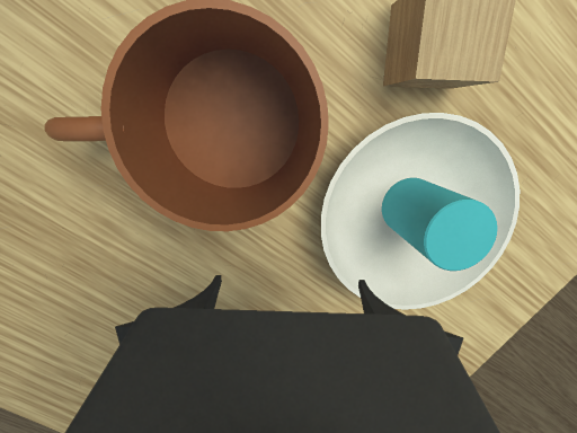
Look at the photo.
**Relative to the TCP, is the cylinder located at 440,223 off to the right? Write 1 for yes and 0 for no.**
1

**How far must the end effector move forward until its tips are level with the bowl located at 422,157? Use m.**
approximately 0.086 m

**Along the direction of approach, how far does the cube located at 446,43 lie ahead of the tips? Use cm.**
approximately 5.4 cm

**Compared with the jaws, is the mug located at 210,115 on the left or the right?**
left

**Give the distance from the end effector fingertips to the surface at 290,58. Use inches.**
approximately 3.8 in

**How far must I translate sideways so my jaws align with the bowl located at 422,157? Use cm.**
8.4 cm to the right

